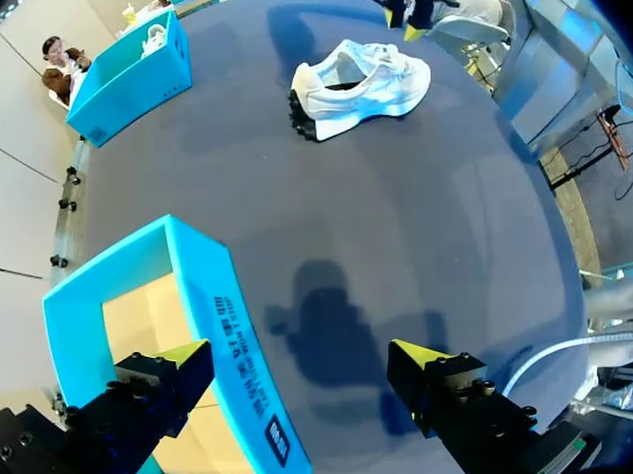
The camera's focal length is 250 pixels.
Q: Pixel 186,135 is how far from the camera? In mm, please. Leave out the unit.
A: 396
Q: Pixel 427,130 is how far from the camera? In mm, please. Leave out the unit.
A: 378
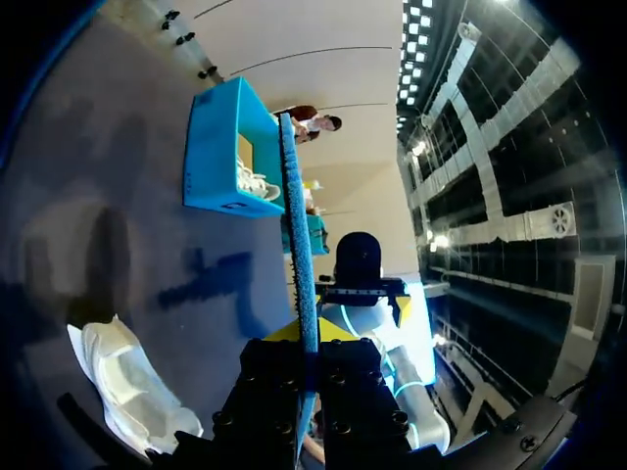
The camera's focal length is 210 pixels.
Q: Pixel 419,195 is how far from the camera? In mm, please. Leave out the unit.
A: 6020
Q: Pixel 470,125 is how far from the camera? In mm, please. Leave out the unit.
A: 3123
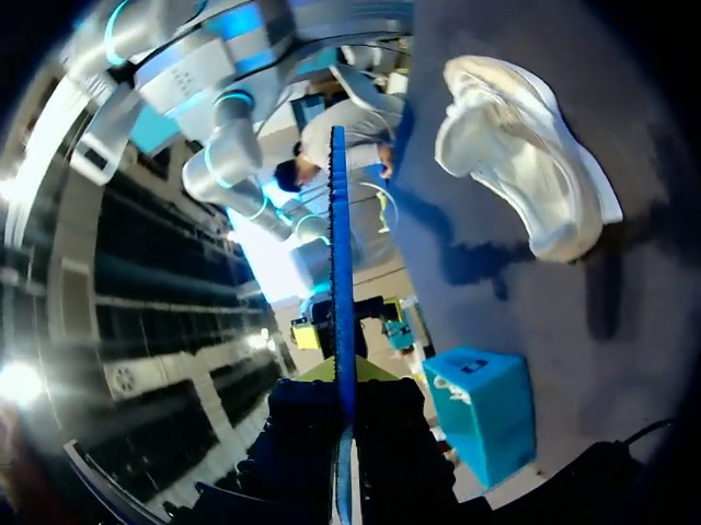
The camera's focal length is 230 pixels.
Q: Pixel 399,261 is how far from the camera? In mm, please. Leave out the unit.
A: 2386
Q: Pixel 249,140 is how far from the camera? In mm, please. Leave out the unit.
A: 415
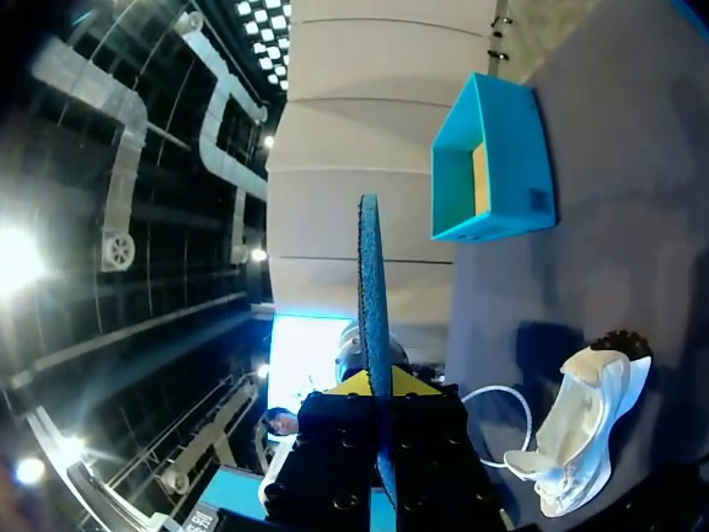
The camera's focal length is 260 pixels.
Q: Pixel 210,417 is how far from the camera? In mm, please. Leave out the unit.
A: 4193
Q: Pixel 560,296 is how far from the camera? In mm, please. Leave out the unit.
A: 327
